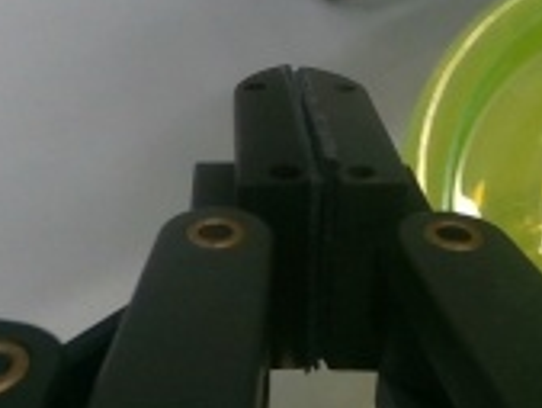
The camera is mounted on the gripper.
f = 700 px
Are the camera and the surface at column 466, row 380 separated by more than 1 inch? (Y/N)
Y

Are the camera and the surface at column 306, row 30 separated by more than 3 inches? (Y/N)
Y

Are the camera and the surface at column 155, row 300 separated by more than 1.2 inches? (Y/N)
Y

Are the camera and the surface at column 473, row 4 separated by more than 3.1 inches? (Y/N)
Y

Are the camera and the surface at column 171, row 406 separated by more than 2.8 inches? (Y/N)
N

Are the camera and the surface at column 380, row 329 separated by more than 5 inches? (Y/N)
N

